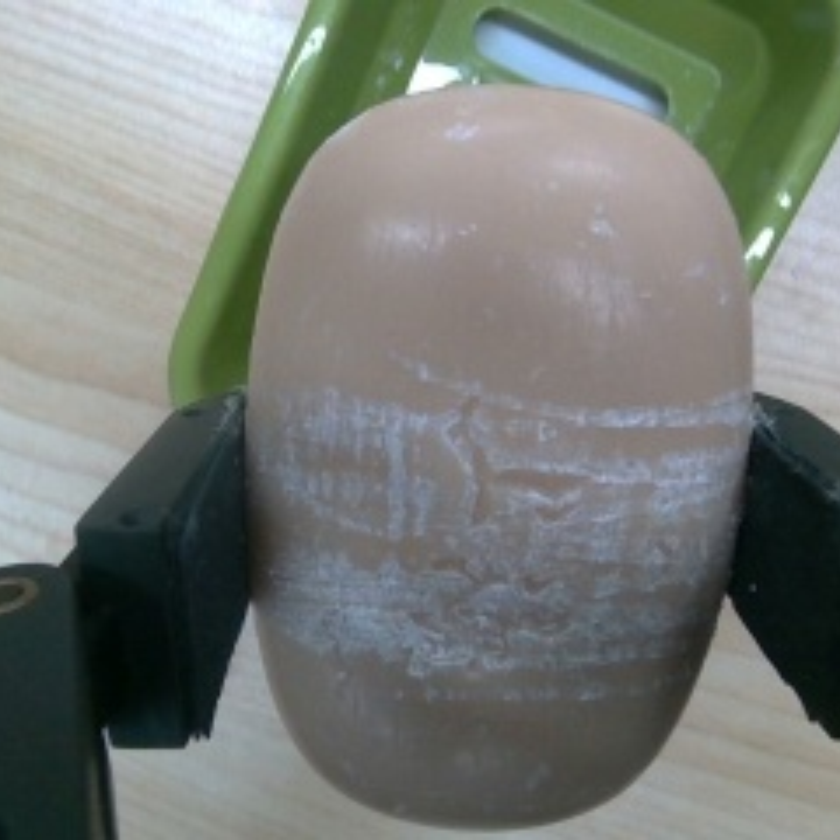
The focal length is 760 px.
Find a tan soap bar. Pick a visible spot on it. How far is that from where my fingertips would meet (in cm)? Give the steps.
Where the fingertips would meet: pixel (499, 463), depth ≈ 11.2 cm
Tan soap bar: pixel (498, 414), depth ≈ 7.2 cm
Ahead = object depth - fingertip depth = 7.2 - 11.2 = -4.0 cm
Right of the fingertips ≈ -0.3 cm
Down from the fingertips ≈ -0.7 cm
Straight-line distance = √(ahead² + right² + down²) = √((-4.0)² + (-0.3)² + (-0.7)²) = 4.1 cm
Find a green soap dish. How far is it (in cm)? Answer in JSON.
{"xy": [743, 68], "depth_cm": 14.7}
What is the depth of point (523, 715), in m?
0.079
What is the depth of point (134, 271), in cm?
17.1
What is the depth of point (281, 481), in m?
0.080
